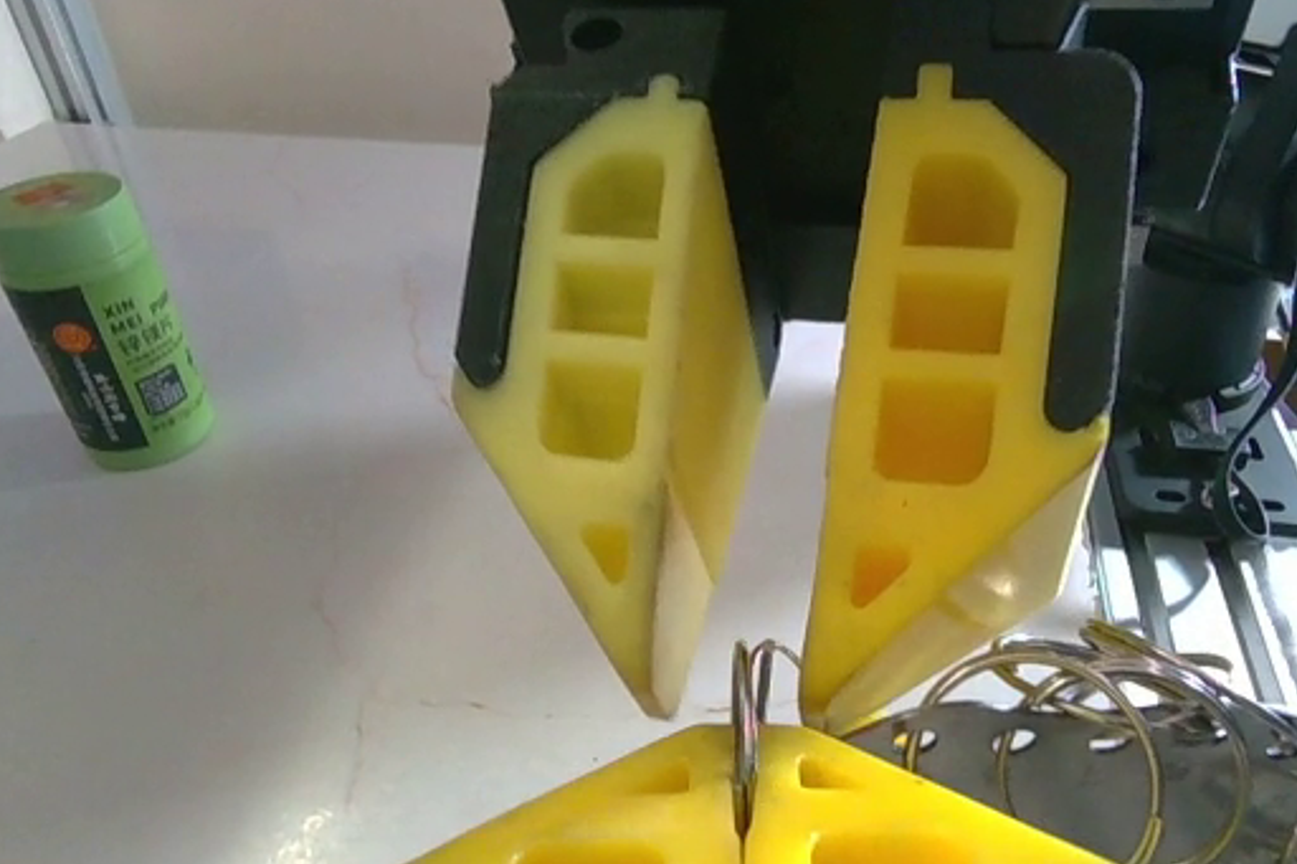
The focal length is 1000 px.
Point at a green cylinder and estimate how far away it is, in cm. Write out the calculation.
Position in the image: (62, 236)
Edge pixels: (35, 178), (171, 456)
Size in the image = sqrt((171 - 35)^2 + (456 - 178)^2) = 309 px
Actual size: about 11.3 cm
Distance from the camera = focal length * actual size / size in the image = 1000 * 11.3 / 309 = 36.6 cm
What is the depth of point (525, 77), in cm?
11.5
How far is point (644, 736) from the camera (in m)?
0.295
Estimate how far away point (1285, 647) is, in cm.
31.9
